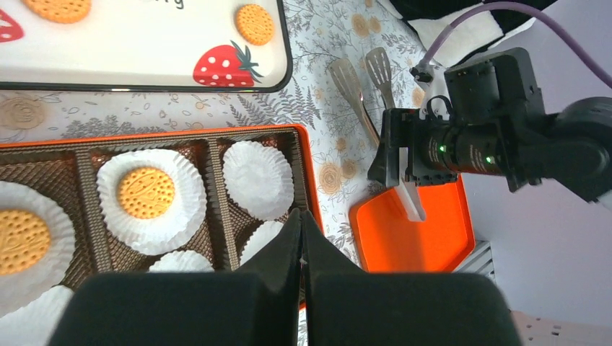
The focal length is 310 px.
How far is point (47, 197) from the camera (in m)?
0.249
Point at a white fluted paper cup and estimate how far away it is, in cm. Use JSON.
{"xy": [154, 236], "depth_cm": 29.1}
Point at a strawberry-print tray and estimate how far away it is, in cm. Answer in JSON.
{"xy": [145, 45], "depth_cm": 30.7}
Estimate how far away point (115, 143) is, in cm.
24.8
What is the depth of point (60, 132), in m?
0.264
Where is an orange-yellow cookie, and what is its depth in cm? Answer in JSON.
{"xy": [24, 230], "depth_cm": 23.4}
